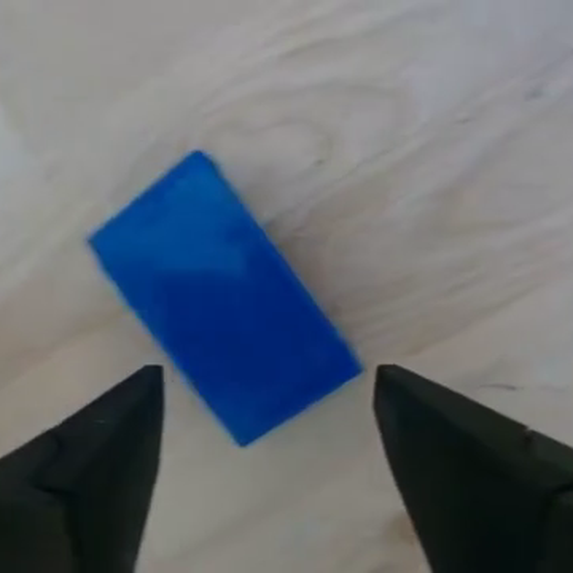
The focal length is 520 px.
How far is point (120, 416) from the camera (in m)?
0.079
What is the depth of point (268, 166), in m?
0.123
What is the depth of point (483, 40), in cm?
11.3
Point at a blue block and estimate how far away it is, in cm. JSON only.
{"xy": [223, 320], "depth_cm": 11.2}
